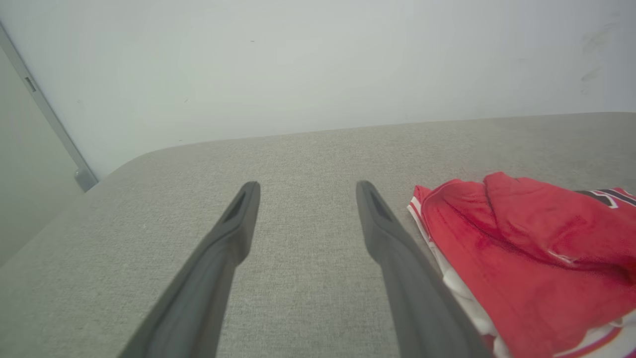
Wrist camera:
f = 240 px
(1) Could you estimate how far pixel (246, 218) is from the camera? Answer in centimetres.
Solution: 8.4 cm
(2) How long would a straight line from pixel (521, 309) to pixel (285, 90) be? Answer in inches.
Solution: 23.7 in
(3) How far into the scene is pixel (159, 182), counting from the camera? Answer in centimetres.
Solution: 36.7 cm
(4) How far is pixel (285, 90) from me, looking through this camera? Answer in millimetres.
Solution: 626 mm
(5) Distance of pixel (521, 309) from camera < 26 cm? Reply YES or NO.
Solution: YES
